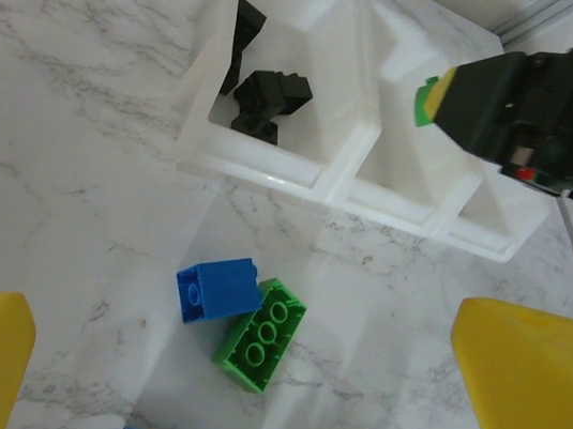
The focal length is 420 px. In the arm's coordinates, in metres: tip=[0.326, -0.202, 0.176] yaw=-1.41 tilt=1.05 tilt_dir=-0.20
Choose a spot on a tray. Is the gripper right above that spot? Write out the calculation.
Tray: at (272, 175)
Going straight down, the gripper lands at: (79, 349)
Gap right in the picture ~ 0.102 m
Gap up in the picture ~ 0.116 m
Picture right, in the arm's axes = (cos(yaw), sin(yaw)) = (cos(-1.41), sin(-1.41)) = (0.160, -0.987)
Picture up, in the arm's axes = (-sin(yaw), cos(yaw)) = (0.987, 0.160)
Move = gap right * picture right + gap up * picture up = 0.102 * (0.160, -0.987) + 0.116 * (0.987, 0.160) = (0.131, -0.082) m
Goal = tip + move = (0.326, -0.202) + (0.131, -0.082) = (0.457, -0.284) m
Distance to move = sqrt(0.131**2 + (-0.082)**2) = 0.155 m
Lined up (within 0.02 m)? 0.155 >= 0.02, so no
